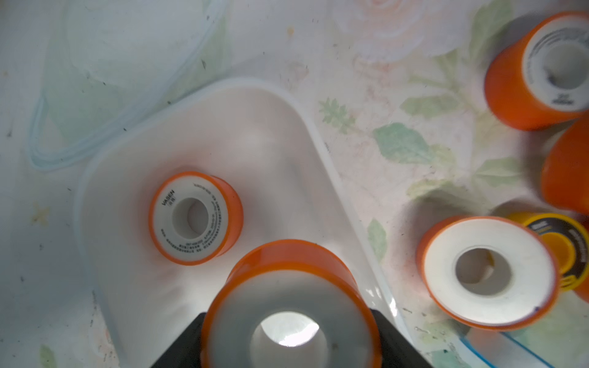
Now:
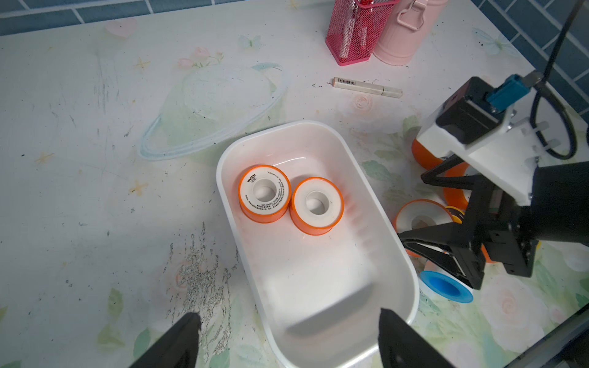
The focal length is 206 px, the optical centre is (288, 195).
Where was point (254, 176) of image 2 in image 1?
[172, 194]
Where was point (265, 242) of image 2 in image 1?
[211, 285]
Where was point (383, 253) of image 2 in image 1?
hidden
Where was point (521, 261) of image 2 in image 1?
moved
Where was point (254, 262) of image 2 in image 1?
hidden
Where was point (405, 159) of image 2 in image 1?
[467, 110]
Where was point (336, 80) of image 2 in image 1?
out of view
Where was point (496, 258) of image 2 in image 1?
moved
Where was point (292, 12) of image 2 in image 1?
out of view
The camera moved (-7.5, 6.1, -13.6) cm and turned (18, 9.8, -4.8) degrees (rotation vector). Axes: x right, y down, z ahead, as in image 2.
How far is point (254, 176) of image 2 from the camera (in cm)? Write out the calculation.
In image 1: (172, 194)
Lens distortion: small
Without the rotation = (172, 194) rotated by (-18, -9.8, 4.8) degrees = (111, 252)
Parallax in x = 111 - 254 = -143 px
Pixels from centre = 111 - 288 = -177 px
Depth = (focal length · move right - pixels from centre · move ahead) / parallax = (206 · (-7.5) - (-177) · (-13.6)) / (-143) = (-1545 - 2407.2) / (-143) = -3952.2 / (-143) = 27.6 cm
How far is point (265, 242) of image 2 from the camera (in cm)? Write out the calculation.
In image 1: (211, 285)
Lens distortion: small, but non-square pixels can throw off triangulation
Depth by eye ≈ 27.4 cm
